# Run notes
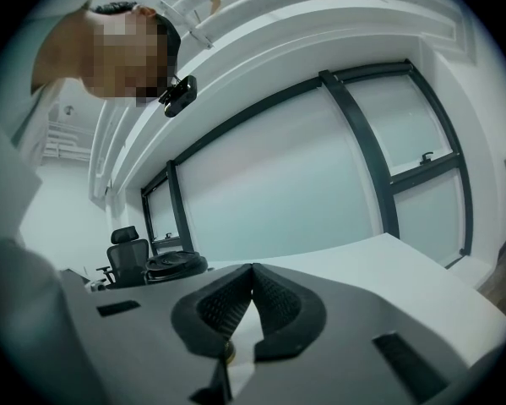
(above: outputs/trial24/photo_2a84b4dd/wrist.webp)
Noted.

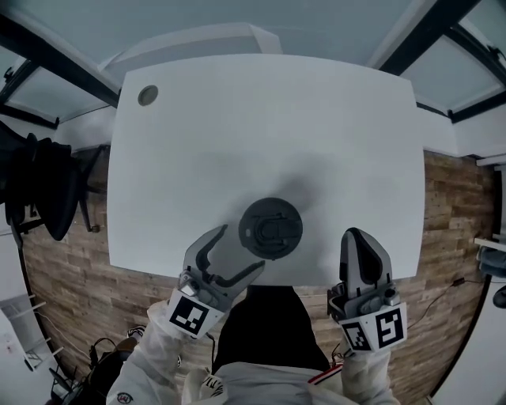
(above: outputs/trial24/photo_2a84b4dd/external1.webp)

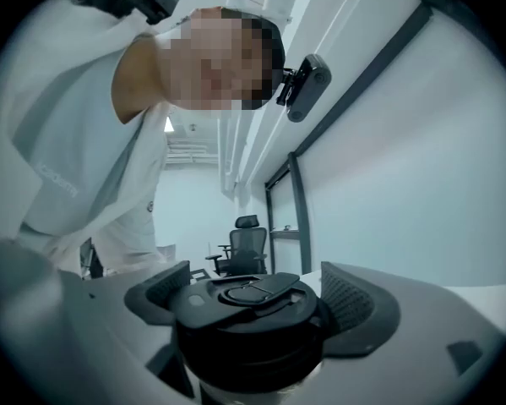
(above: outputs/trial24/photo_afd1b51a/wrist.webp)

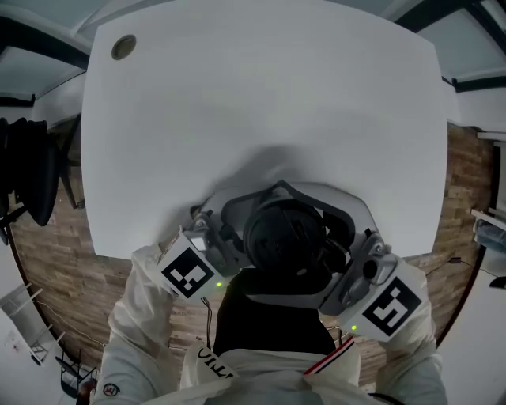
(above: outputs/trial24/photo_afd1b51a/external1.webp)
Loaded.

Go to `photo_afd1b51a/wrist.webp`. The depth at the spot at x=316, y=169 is 1125 mm.
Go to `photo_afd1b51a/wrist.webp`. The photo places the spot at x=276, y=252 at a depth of 1936 mm.
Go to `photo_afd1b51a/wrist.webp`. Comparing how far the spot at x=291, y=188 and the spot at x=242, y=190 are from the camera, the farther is the spot at x=242, y=190.
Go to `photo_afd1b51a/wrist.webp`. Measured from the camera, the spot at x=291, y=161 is 1370 mm away.
